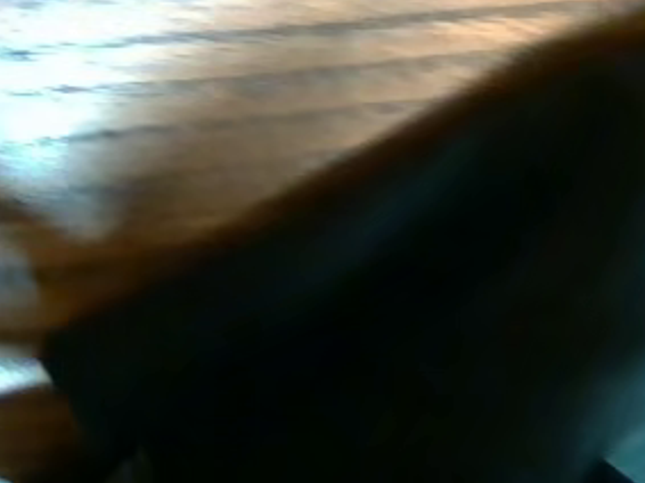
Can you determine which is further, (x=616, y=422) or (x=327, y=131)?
(x=616, y=422)

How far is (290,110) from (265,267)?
2.3cm

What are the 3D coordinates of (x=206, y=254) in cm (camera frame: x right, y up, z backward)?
(-1.5, -0.2, -9.8)

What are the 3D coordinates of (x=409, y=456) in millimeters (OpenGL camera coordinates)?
(13, -32, -109)

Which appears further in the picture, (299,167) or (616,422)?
(616,422)

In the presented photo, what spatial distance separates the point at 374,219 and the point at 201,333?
2.8cm

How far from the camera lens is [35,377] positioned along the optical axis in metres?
0.099

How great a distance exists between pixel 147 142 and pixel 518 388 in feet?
0.215

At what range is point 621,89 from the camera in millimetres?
107

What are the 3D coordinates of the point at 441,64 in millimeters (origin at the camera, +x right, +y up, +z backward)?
(15, 23, -93)

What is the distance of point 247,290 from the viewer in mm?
102

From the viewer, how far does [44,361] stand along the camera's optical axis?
0.098 m

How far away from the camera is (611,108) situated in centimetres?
10.7

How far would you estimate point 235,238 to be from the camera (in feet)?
0.322

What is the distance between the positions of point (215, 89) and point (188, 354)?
1.50 inches

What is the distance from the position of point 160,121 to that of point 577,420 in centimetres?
7.8

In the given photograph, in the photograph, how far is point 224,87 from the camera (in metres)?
0.083

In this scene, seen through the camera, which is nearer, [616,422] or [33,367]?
[33,367]

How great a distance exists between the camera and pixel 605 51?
0.104 m

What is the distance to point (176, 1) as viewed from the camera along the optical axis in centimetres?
7.5

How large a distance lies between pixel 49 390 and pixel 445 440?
56mm
